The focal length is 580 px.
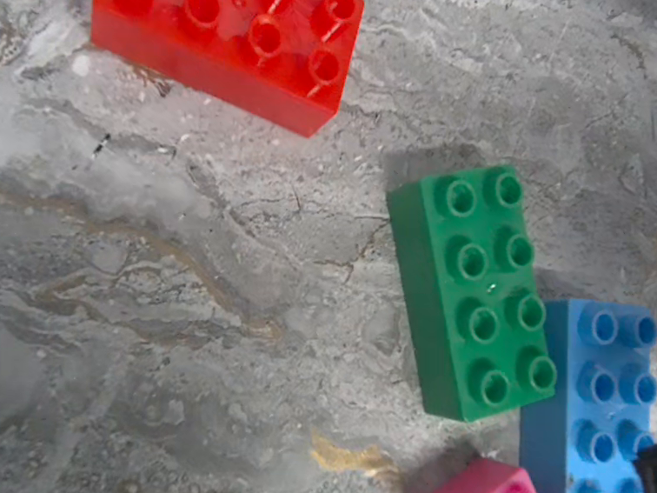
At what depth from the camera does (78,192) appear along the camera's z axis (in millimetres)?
143

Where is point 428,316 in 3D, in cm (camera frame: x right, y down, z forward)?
(2.7, 1.9, 16.8)

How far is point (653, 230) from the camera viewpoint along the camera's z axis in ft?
0.729

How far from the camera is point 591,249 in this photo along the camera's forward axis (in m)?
0.210

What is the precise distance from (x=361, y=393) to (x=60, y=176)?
98 mm

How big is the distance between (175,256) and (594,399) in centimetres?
12.5

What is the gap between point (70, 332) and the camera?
137 mm

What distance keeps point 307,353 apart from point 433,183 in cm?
5.5

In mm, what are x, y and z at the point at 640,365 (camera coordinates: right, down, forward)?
(94, 35, 186)

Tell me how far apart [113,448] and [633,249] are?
184mm

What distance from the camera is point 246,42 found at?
0.145 meters

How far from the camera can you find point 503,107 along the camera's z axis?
202 millimetres

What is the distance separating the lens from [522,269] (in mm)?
168

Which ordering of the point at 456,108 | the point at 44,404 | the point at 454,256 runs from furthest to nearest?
the point at 456,108 → the point at 454,256 → the point at 44,404

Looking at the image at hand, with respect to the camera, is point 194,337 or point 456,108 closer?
point 194,337

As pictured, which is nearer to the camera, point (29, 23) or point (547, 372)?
point (29, 23)

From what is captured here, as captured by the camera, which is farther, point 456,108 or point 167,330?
point 456,108

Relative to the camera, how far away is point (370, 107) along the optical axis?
182 mm

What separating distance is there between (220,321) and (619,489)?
12.7 centimetres

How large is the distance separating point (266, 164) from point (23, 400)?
0.282ft

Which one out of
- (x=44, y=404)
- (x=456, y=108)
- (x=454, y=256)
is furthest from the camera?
(x=456, y=108)

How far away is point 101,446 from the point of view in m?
0.136

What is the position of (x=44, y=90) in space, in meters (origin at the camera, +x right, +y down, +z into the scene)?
(-0.072, -0.036, 0.144)
